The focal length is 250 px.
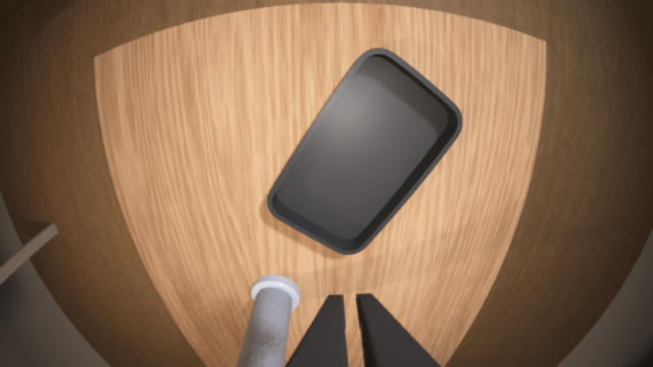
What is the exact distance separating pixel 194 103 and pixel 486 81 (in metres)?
0.408

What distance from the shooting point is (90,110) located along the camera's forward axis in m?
0.995

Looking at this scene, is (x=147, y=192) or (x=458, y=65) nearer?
(x=458, y=65)

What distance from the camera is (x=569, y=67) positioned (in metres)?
0.836

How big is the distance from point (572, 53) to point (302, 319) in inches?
70.36

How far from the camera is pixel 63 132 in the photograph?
1.038 m

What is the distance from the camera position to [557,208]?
1172 mm

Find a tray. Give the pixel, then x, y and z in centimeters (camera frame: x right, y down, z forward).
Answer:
[364, 153], at (5.0, -4.0, 32.9)

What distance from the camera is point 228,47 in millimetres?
279

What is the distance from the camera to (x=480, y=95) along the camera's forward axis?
11.55 inches

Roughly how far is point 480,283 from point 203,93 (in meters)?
0.601

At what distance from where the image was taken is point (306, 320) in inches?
18.52

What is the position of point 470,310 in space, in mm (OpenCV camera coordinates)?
(330, 290, 464)

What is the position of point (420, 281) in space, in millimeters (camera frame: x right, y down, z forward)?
(174, 182, 422)

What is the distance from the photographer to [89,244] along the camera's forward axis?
1.402 metres

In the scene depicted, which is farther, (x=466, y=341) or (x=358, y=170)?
(x=466, y=341)

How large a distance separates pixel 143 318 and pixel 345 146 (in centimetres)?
261.8

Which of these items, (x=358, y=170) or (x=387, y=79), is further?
(x=358, y=170)
